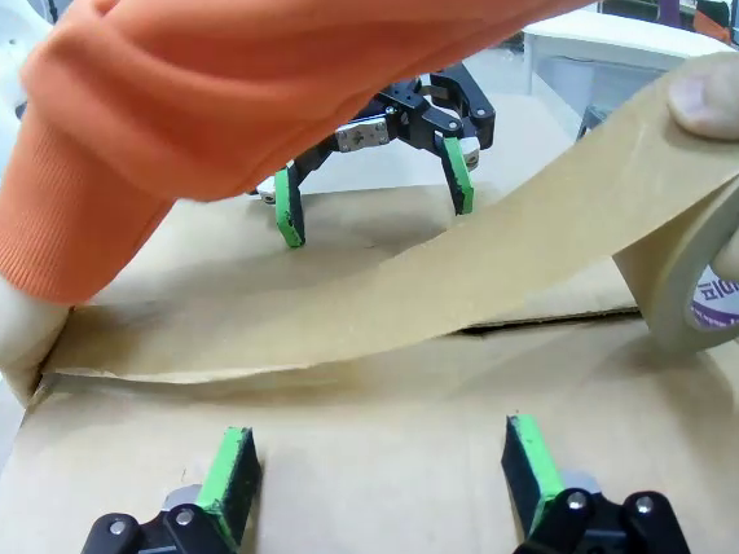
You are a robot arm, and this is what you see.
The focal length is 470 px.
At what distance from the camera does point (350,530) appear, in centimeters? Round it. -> 12cm.
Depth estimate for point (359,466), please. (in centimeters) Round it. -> 13cm.
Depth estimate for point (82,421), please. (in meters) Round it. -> 0.16m.
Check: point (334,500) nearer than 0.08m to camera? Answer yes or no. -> No.
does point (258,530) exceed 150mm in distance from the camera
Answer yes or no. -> No.
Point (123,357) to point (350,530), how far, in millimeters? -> 134mm.
